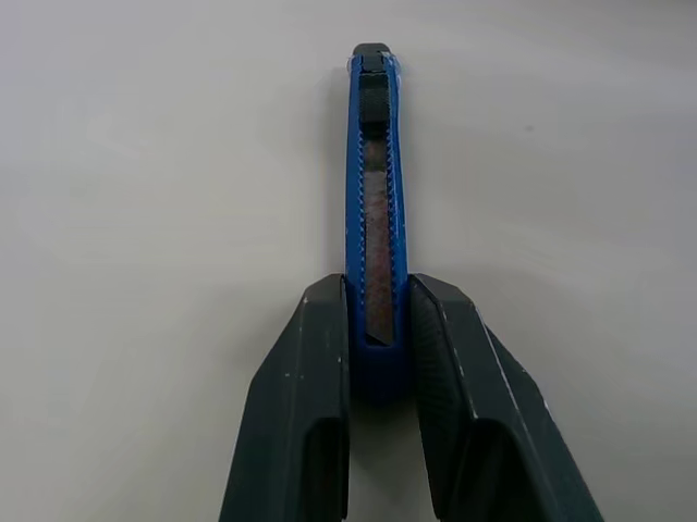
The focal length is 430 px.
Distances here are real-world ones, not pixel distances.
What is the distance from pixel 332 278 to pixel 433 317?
0.03 m

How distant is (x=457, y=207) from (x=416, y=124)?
3.2 cm

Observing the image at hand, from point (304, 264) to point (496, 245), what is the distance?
0.05 meters

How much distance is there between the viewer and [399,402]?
88 mm

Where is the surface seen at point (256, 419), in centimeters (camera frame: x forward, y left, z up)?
(5.9, 1.3, -2.2)

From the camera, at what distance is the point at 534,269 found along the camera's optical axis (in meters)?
0.10

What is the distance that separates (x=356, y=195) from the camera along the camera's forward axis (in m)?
0.11

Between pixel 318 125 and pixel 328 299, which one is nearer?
pixel 328 299

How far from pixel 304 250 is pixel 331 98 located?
5.5 centimetres

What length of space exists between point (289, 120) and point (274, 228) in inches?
1.52

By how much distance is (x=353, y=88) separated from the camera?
12.7cm

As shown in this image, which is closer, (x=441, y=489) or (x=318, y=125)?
(x=441, y=489)

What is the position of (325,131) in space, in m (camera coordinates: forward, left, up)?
(0.127, 0.007, 0.039)

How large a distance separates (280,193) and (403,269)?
1.72 inches

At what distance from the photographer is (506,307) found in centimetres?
10.1

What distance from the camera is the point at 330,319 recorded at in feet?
0.24

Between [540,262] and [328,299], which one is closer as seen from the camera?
[328,299]

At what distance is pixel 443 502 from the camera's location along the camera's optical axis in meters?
0.07

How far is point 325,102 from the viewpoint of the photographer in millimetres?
132

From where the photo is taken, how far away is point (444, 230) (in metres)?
0.11

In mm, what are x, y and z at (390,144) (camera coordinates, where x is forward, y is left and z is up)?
(115, -11, 32)
